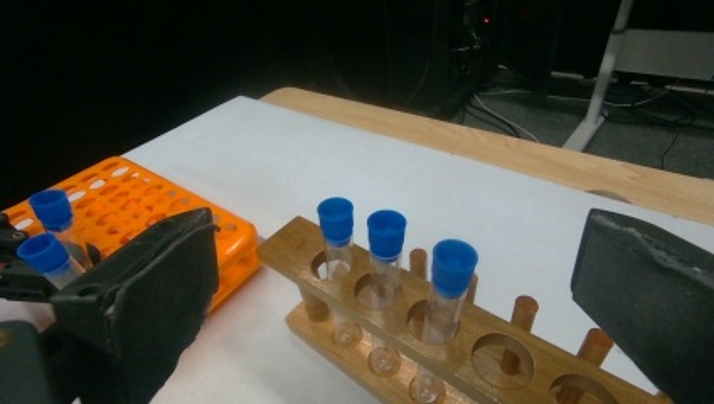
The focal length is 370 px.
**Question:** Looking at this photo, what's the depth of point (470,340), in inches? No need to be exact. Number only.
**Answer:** 6

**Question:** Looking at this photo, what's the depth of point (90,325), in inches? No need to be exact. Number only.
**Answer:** 2

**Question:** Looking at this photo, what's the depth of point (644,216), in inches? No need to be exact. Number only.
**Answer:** 12

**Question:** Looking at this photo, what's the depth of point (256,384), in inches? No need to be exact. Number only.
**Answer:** 9

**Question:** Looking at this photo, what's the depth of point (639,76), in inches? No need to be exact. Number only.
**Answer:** 69

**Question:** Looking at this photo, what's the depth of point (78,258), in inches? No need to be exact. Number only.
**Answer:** 8

